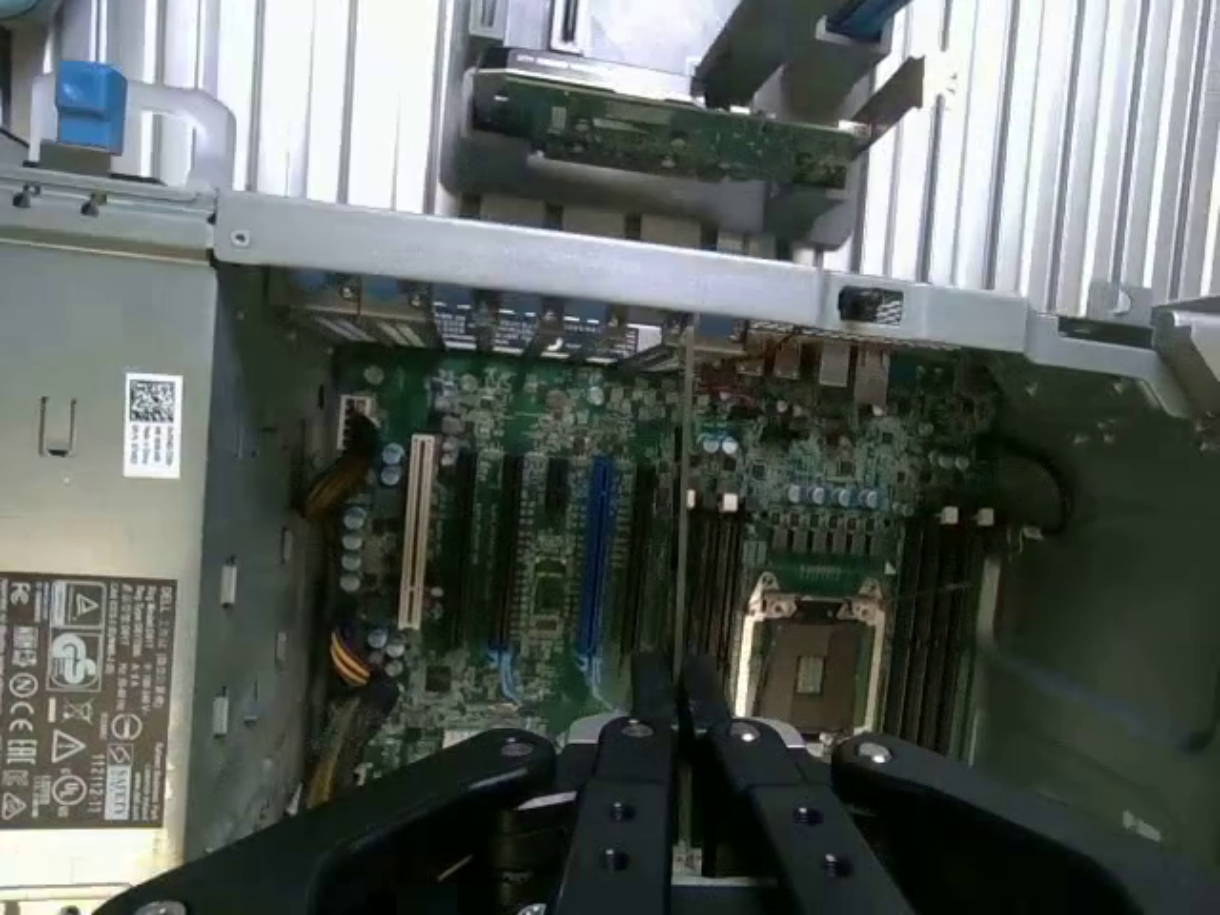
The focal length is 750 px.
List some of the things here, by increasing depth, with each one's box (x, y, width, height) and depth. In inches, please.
- blue plastic block: [55, 61, 73, 93]; 7.1 in
- blue plastic block: [292, 269, 38, 25]; 8.6 in
- blue plastic block: [564, 299, 46, 25]; 8.7 in
- blue plastic block: [362, 276, 38, 25]; 8.8 in
- blue plastic block: [698, 315, 40, 24]; 9.3 in
- green motherboard: [328, 337, 669, 441]; 13.5 in
- open metal computer case: [0, 0, 1220, 911]; 13.9 in

